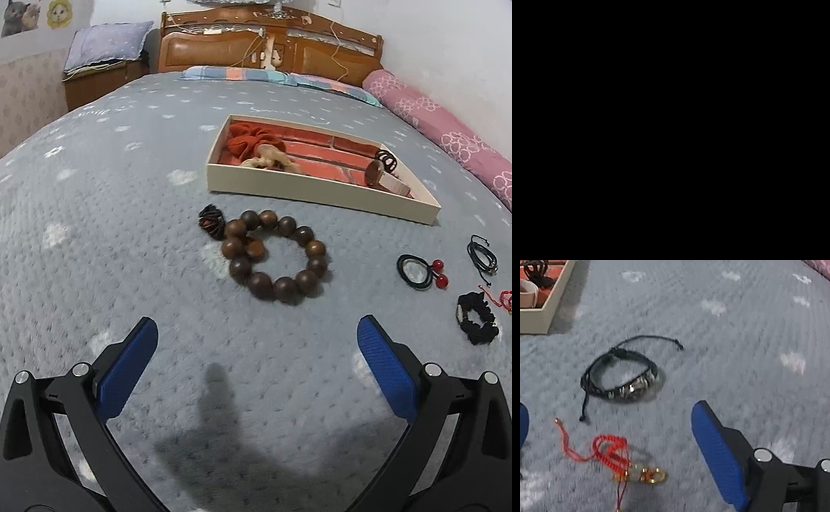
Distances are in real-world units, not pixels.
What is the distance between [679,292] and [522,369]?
0.247 metres

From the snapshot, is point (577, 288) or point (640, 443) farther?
point (577, 288)

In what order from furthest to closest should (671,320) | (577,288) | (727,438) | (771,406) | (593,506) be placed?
(577,288)
(671,320)
(771,406)
(593,506)
(727,438)

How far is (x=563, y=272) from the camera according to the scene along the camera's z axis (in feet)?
1.022

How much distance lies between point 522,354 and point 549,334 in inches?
1.71

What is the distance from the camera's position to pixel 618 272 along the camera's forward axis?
38.8 centimetres

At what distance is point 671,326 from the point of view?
30.6cm

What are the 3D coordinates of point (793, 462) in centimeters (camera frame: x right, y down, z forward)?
(10.4, 6.8, 19.6)

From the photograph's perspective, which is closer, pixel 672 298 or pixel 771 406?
pixel 771 406

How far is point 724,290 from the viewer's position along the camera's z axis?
15.31 inches

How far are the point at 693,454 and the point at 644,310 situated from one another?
8.06 inches

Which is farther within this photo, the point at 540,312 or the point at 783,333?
the point at 783,333

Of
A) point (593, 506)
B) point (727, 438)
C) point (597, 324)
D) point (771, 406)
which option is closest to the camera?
point (727, 438)

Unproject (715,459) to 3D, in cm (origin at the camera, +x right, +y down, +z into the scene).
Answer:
(1.7, 3.0, 9.9)

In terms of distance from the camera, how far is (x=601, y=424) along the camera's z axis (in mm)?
202

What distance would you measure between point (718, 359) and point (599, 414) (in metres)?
0.139

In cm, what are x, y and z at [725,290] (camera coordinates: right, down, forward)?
(8.8, -14.8, 39.0)

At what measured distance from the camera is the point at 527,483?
0.152 m

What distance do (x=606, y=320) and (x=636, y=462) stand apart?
185 millimetres

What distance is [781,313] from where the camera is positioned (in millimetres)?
362

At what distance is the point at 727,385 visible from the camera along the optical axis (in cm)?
25.0

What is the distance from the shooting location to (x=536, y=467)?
16.3cm

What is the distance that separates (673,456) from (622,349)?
0.125m
